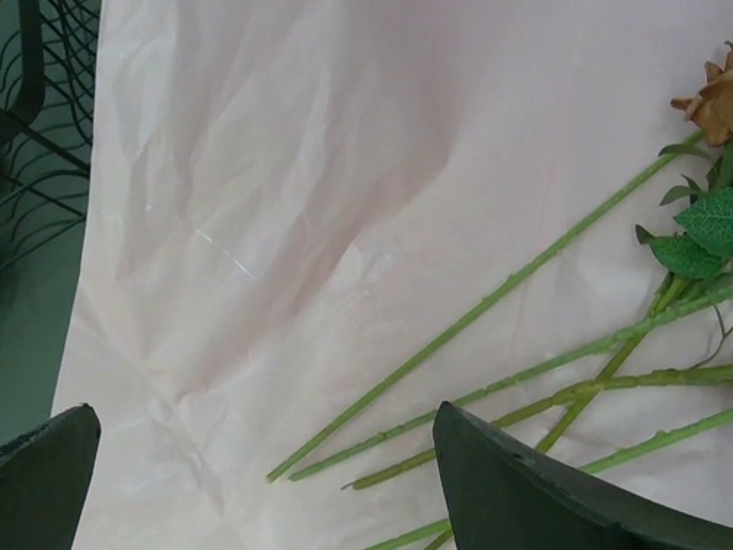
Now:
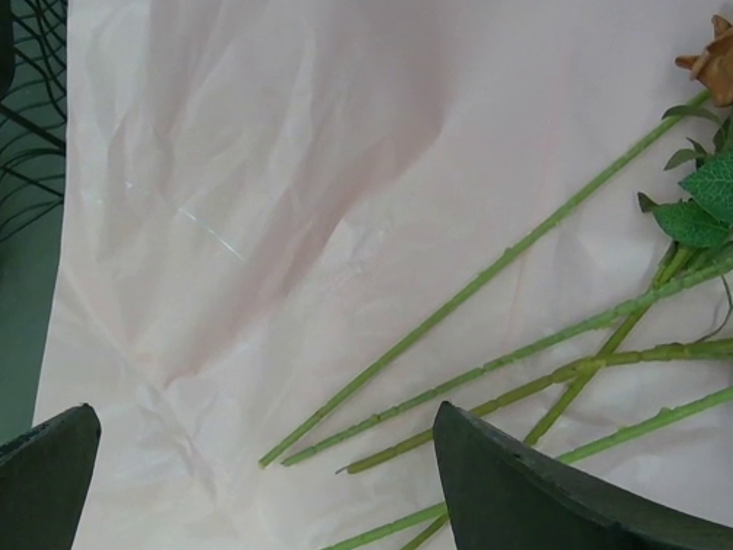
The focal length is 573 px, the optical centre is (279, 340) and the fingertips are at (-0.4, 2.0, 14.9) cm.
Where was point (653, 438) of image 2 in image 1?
[650, 460]
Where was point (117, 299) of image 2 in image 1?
[133, 316]
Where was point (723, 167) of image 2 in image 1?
[715, 203]
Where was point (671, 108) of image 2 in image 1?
[666, 146]
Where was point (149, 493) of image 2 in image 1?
[158, 506]
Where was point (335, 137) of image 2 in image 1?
[347, 166]
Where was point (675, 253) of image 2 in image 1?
[670, 283]
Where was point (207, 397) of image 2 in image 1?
[218, 412]
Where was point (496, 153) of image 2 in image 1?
[500, 184]
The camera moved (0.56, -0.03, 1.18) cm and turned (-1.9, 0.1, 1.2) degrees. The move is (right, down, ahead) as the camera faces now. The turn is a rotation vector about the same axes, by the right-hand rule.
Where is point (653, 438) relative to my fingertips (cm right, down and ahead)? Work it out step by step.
Same point in image 1: (650, 460)
Lens distortion: small
With the camera's turn undone = (650, 460) rotated by (1.9, -0.1, -1.2) degrees = (649, 432)
Disparity in y = 432 - 438 = -6 px, too small to triangulate
Estimated depth ≈ 26.1 cm
Right of the camera ≈ 17.3 cm
Down from the camera ≈ 4.5 cm
Offset = (right, down, depth) - fingertips = (17.3, 4.5, 26.1) - (-0.4, 2.0, 14.9) = (17.7, 2.5, 11.2) cm
Between the fingers? no
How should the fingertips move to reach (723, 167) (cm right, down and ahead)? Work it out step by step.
Same point in image 1: (715, 203)
Lens distortion: small
With the camera's turn undone = (715, 203) rotated by (1.9, -0.1, -1.2) degrees = (714, 174)
Disparity in x = 714 - 723 = -9 px, too small to triangulate
Estimated depth ≈ 23.2 cm
Right of the camera ≈ 18.3 cm
Down from the camera ≈ -7.1 cm
Offset = (right, down, depth) - fingertips = (18.3, -7.1, 23.2) - (-0.4, 2.0, 14.9) = (18.7, -9.1, 8.3) cm
Between the fingers? no
